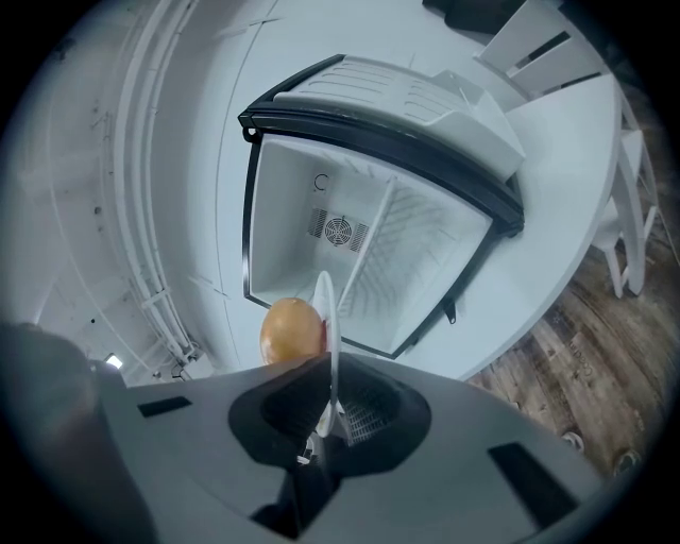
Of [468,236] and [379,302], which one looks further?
[379,302]

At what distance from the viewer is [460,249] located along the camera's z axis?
0.257 metres

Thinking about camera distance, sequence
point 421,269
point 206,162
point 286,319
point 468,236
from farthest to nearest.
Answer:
point 206,162 > point 421,269 > point 468,236 > point 286,319

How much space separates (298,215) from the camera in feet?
1.527

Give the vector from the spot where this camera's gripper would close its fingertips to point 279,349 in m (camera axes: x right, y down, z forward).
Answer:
(-0.043, 0.016, 0.026)

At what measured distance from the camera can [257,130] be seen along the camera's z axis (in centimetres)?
20.8

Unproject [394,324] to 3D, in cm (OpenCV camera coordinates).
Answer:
(16.3, 14.4, 42.1)

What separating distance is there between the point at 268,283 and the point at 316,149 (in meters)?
0.363

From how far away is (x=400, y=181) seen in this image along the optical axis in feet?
0.830

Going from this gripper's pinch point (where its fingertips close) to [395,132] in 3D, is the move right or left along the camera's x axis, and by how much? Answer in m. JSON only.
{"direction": "right", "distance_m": 0.080}

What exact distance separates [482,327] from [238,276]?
1.553m

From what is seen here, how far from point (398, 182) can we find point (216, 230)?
138.7cm

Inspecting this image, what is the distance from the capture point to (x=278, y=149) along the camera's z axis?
0.832ft

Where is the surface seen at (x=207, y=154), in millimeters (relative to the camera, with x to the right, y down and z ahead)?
(-899, -830, 793)

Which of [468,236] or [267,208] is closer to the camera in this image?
[468,236]

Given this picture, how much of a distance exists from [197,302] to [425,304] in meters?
2.538

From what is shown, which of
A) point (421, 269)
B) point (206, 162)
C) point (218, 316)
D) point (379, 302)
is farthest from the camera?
point (218, 316)

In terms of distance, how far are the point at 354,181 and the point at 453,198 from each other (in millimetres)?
276

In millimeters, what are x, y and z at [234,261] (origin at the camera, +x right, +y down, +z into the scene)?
(-856, -93, 1224)

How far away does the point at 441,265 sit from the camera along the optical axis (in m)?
0.310

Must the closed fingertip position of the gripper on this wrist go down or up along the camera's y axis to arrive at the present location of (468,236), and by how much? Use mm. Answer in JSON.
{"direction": "up", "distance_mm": 120}

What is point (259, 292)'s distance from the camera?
0.418 meters

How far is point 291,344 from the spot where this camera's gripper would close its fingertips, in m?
0.044

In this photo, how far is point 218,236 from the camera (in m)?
1.129

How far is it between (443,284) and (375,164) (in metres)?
0.246

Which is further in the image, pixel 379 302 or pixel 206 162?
pixel 206 162

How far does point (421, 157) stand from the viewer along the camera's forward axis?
16.7 cm
